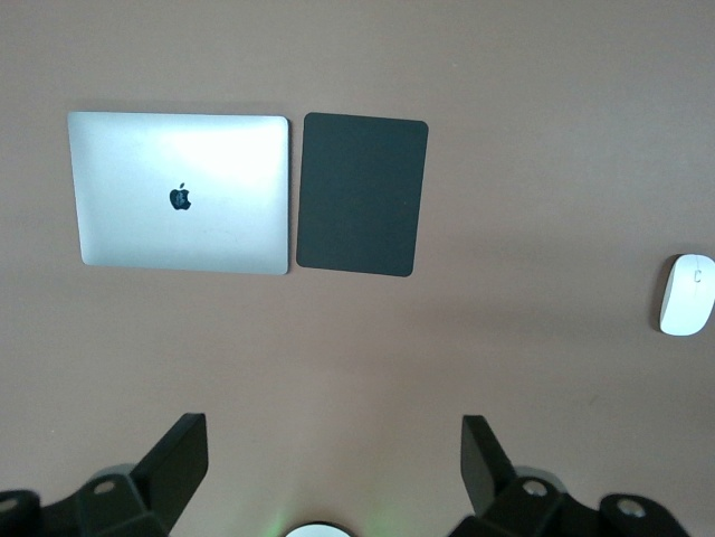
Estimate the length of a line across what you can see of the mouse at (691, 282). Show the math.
Physical span ≈ 11.1 cm
Opposite edges: (682, 336), (696, 254)
Span in the image = sqrt((696 - 682)^2 + (336 - 254)^2) = 83 px
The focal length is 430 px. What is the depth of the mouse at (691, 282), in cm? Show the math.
Depth = focal length * physical span / span in the image = 430 * 11.1 / 83 = 57.5 cm
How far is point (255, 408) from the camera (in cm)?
66.2
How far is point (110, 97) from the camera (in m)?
0.579
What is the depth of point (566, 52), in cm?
53.5
